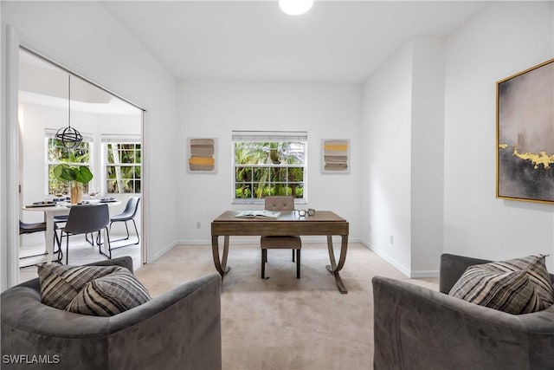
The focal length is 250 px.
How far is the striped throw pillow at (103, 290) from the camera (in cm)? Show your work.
Opposite edges: (67, 311), (138, 279)
True size: about 28.1 cm
Size in pixels = sqrt((138 - 67)^2 + (311 - 279)^2) = 78 px
Distance from the camera = focal length * true size / size in pixels = 250 * 28.1 / 78 = 90.1 cm
